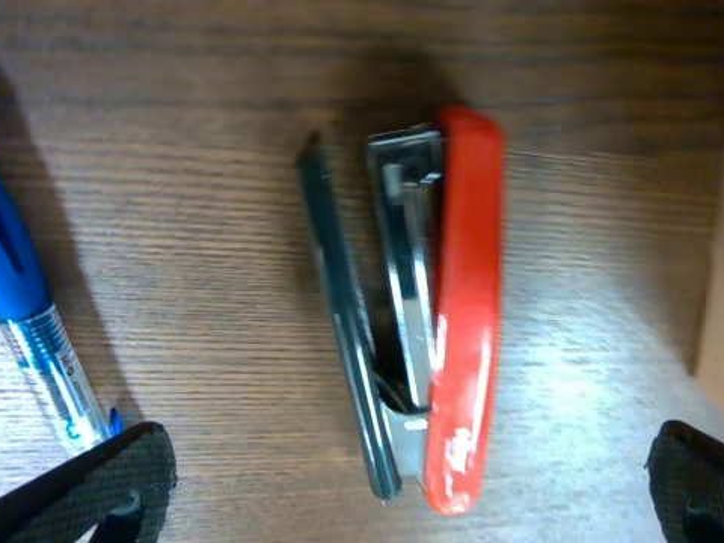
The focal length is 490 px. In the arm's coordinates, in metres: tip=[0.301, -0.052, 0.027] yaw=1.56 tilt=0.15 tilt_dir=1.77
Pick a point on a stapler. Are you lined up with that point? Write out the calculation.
Stapler: at (421, 392)
Where the gripper would land: (399, 373)
Offset right in the image ≈ 0.005 m
Offset up in the image ≈ -0.005 m
Image right, in the arm's axes = (cos(yaw), sin(yaw)) = (cos(1.56), sin(1.56)) = (0.011, 1.000)
Image up, in the arm's axes = (-sin(yaw), cos(yaw)) = (-1.000, 0.011)
Move = offset right × image right + offset up × image up = 0.005 × (0.011, 1.000) + (-0.005) × (-1.000, 0.011) = (0.005, 0.005) m
Target = tip + move = (0.301, -0.052) + (0.005, 0.005) = (0.306, -0.047) m
Length of the move = √(0.005² + 0.005²) = 0.007 m
Lined up (within 0.02 m)? 0.007 < 0.02, so yes
